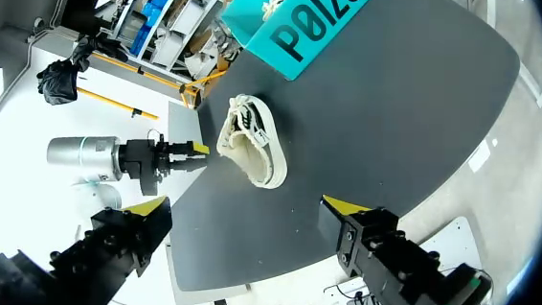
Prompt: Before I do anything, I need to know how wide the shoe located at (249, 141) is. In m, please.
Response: roughly 0.133 metres

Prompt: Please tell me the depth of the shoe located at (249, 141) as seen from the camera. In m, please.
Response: 0.421 metres from the camera.

